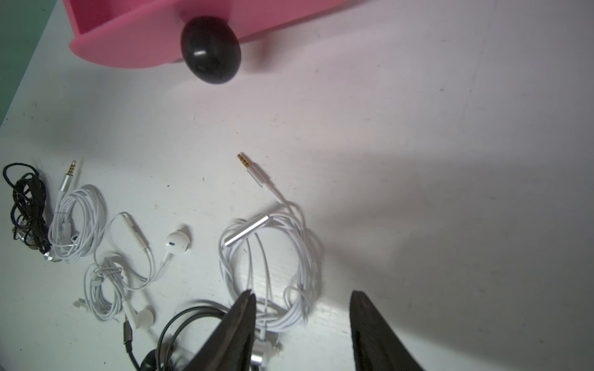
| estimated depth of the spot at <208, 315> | 15.3cm |
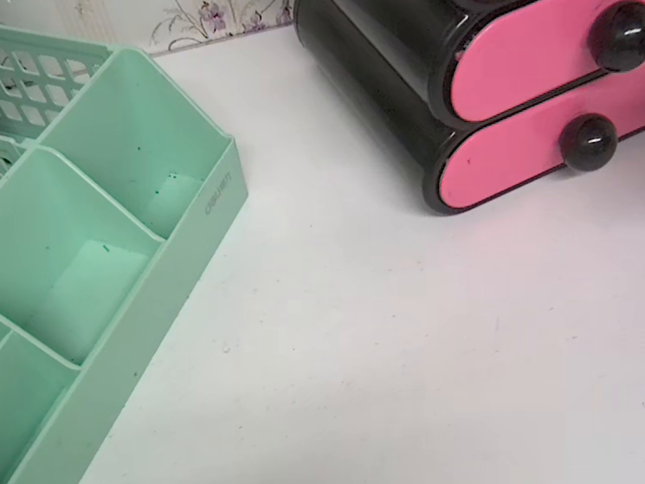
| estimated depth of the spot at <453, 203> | 34.9cm |
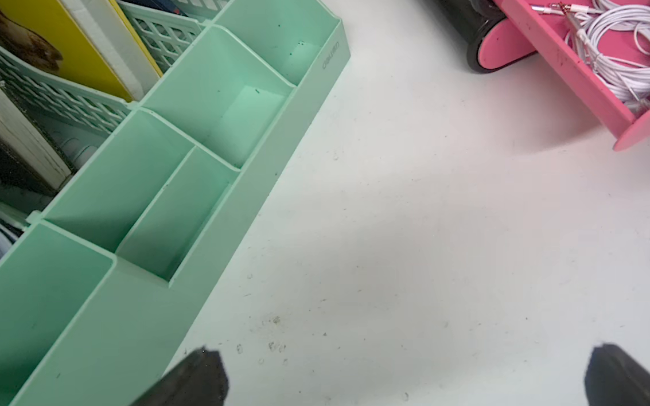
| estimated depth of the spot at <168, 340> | 28.6cm |
